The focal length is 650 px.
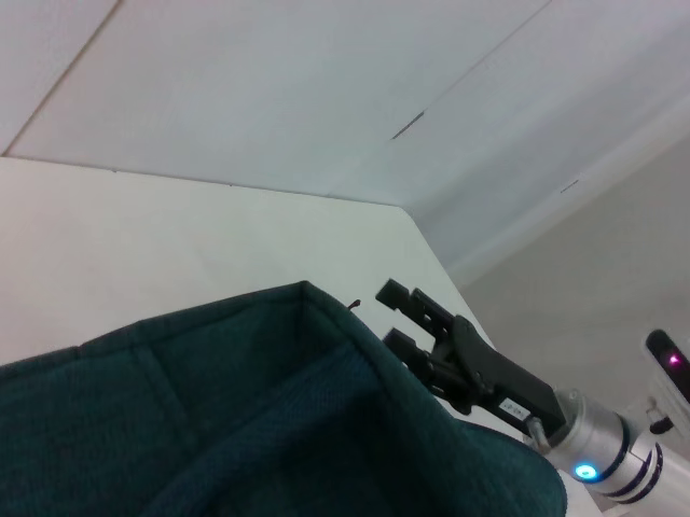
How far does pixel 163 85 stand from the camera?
1.444ft

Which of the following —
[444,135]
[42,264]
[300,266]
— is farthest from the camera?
[444,135]

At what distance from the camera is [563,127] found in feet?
3.040

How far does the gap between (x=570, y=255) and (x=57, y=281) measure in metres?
1.246

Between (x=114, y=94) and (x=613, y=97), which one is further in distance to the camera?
(x=613, y=97)

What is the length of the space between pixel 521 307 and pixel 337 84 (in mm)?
1076

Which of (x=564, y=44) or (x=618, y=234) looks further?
(x=618, y=234)

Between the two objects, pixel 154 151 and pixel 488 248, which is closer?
pixel 154 151

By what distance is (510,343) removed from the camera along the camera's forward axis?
1.516 meters

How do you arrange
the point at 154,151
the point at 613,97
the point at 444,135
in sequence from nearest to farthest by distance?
the point at 154,151 < the point at 444,135 < the point at 613,97

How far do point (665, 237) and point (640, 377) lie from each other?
296mm

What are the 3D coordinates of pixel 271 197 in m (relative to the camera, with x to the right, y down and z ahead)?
(-0.067, -0.064, 0.657)

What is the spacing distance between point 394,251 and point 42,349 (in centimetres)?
50.5

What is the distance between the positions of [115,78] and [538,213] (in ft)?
3.487

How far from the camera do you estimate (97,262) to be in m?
0.436

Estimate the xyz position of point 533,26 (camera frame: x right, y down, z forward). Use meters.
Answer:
(0.182, -0.220, 0.618)

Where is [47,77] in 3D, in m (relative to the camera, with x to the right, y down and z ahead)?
(-0.168, -0.107, 0.384)

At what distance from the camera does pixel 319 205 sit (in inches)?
28.75

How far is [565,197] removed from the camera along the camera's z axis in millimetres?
1300

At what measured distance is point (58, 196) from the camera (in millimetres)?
445

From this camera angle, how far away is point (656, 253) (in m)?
1.367

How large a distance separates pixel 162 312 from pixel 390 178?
1.356ft

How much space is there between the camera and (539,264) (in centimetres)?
147.9
